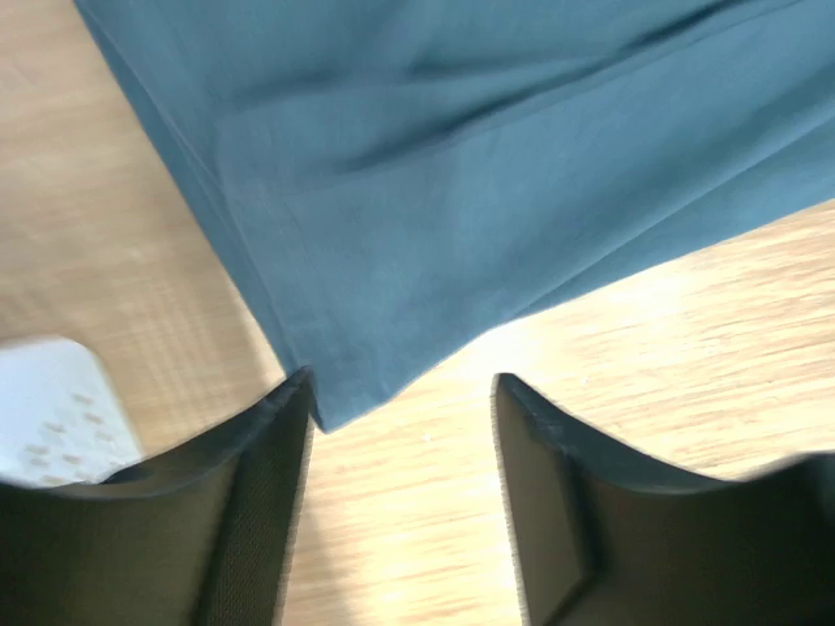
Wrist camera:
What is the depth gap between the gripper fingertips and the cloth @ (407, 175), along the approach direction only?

3.8 inches

